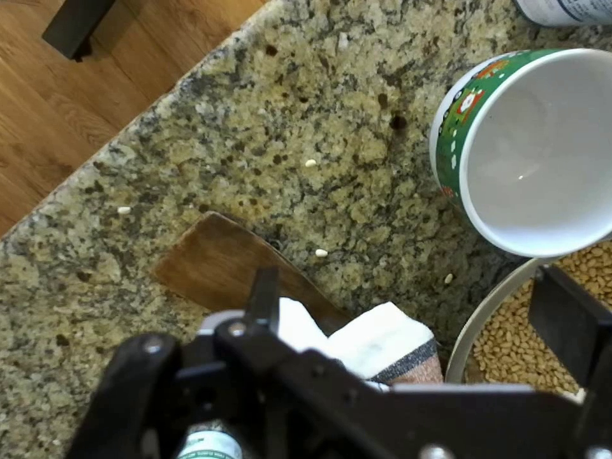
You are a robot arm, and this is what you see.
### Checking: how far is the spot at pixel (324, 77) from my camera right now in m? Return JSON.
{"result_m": 0.321}

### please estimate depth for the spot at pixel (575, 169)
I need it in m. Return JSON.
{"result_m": 0.313}

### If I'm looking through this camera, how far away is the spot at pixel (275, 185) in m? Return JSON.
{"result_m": 0.346}

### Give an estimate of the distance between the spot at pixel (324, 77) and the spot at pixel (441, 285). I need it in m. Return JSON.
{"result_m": 0.194}

